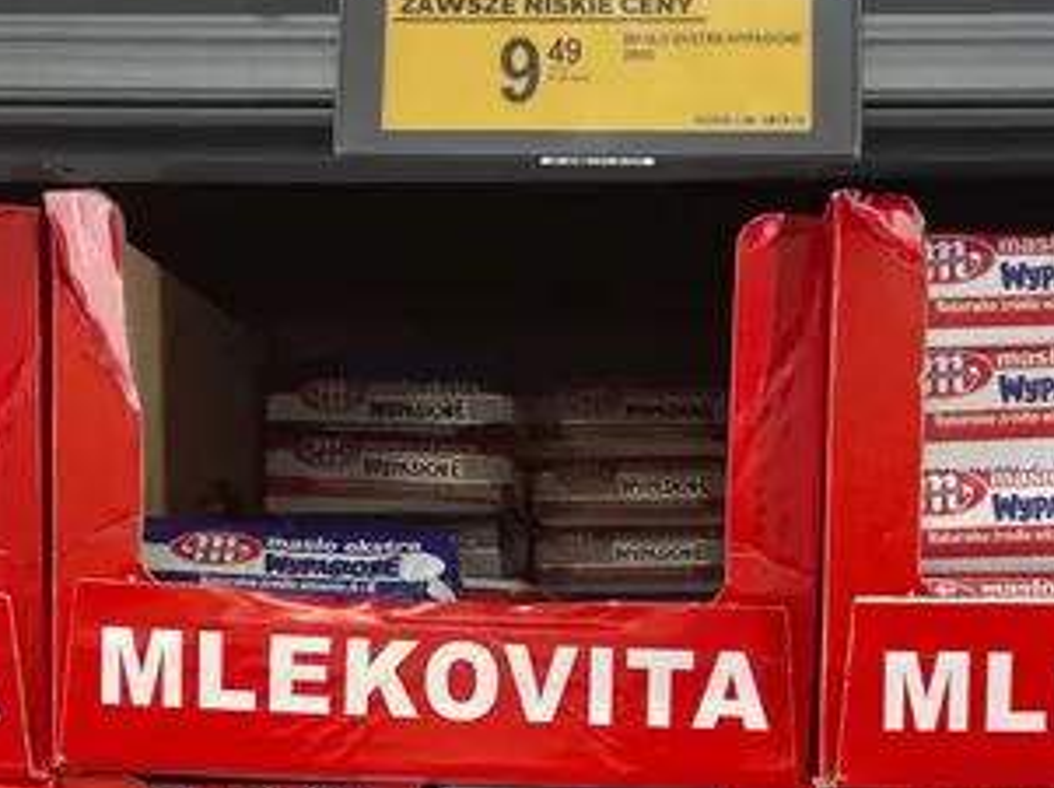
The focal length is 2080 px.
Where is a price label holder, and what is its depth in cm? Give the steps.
Location: (600, 61)
Edges: (341, 61), (852, 61)
Apparent size = 852 - 341 = 511 px
Actual size ~ 13.6 cm
Depth = focal length * actual size / apparent size = 2080 * 13.6 / 511 = 55.4 cm
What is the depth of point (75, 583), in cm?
58.4
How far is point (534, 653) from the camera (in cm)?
58.1
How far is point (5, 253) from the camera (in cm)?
58.2
